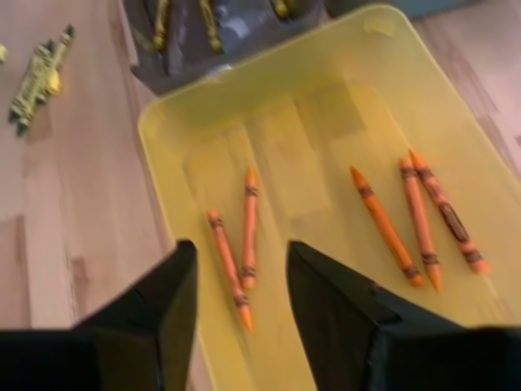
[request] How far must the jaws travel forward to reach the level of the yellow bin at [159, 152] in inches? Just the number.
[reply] 6.3
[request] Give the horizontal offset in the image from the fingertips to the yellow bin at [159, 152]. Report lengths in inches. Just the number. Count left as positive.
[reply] +2.1
